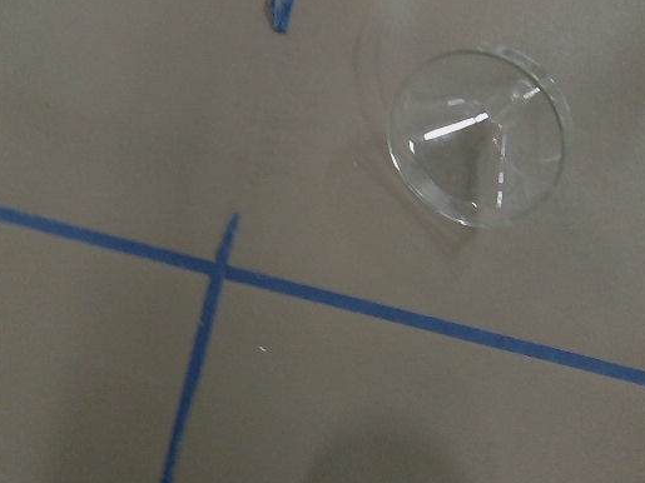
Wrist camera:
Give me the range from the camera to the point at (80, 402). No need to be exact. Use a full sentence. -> The camera sees the point at (80, 402) at a depth of 364 mm.
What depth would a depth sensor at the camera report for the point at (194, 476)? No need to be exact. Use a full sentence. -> The point at (194, 476) appears at a camera distance of 363 mm.
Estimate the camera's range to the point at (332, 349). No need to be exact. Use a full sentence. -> The point at (332, 349) sits 384 mm from the camera.
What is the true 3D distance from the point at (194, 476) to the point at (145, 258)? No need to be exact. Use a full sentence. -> Going straight from the point at (194, 476) to the point at (145, 258) covers 144 mm.
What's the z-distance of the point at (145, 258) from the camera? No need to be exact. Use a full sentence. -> The camera is separated from the point at (145, 258) by 384 mm.
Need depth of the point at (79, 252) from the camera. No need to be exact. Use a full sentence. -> Measured from the camera, the point at (79, 252) is 380 mm away.
